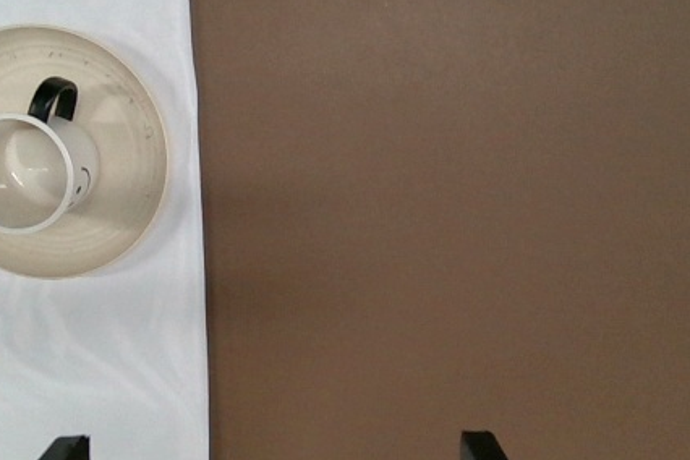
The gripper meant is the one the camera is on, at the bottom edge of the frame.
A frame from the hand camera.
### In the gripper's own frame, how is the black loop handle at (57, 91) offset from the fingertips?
Left 19.7 cm, up 12.0 cm and forward 36.1 cm

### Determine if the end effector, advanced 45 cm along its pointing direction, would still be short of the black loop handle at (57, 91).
No

